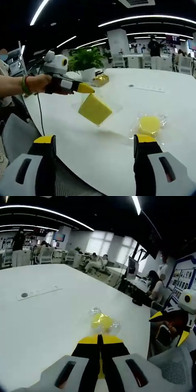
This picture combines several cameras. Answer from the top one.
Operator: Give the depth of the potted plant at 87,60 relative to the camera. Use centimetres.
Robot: 76.8 cm
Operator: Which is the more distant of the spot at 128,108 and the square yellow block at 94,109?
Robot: The spot at 128,108
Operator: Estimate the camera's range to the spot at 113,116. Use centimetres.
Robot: 37.1 cm
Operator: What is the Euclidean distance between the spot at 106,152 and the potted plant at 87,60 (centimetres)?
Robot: 74.7 cm
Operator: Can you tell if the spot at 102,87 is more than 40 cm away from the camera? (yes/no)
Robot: Yes
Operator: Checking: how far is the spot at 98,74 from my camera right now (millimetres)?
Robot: 1024 mm
